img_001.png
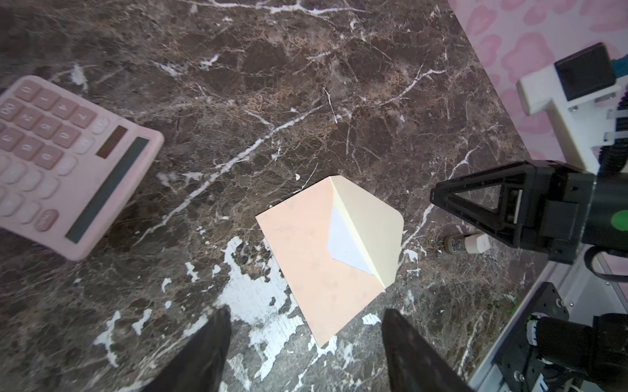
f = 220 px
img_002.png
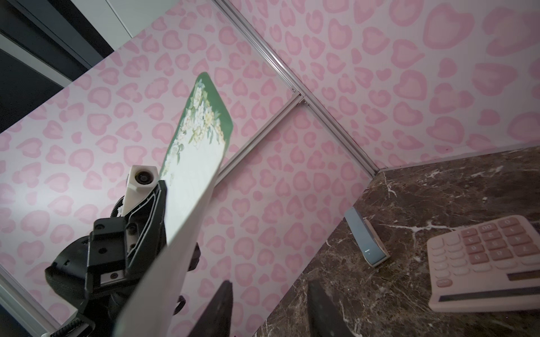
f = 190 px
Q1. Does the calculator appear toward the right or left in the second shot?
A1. right

